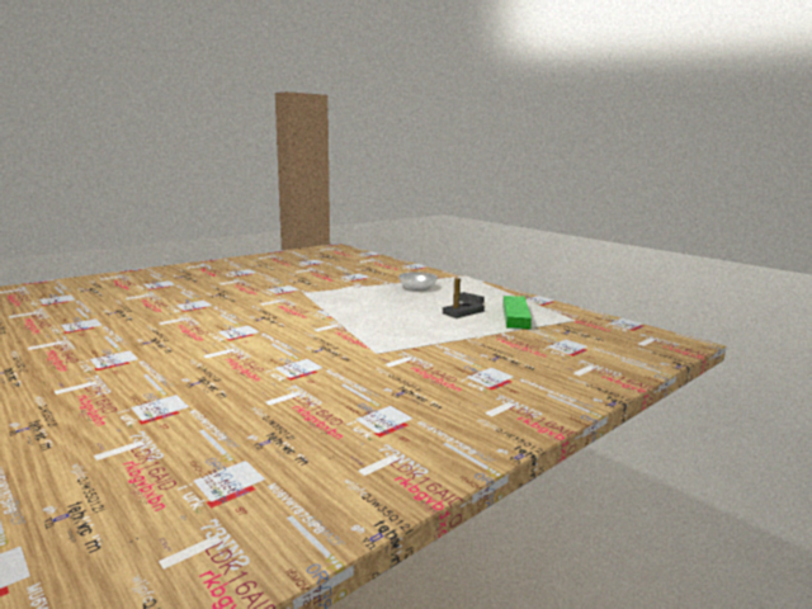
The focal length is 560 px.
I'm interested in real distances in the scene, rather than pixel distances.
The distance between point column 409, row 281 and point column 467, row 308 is 18 cm.
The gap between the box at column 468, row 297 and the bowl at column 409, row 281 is 7 cm.
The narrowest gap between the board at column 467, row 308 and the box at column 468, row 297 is 2 cm.
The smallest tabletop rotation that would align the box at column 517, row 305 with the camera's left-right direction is 83°.
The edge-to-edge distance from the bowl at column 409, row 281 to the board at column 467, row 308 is 12 cm.
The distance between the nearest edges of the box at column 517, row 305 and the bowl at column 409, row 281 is 16 cm.
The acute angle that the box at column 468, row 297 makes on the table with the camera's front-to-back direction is 52°.
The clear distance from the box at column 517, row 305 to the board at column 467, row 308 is 3 cm.
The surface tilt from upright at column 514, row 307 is 90°.
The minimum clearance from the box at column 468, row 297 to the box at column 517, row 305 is 4 cm.
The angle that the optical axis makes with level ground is 17°.
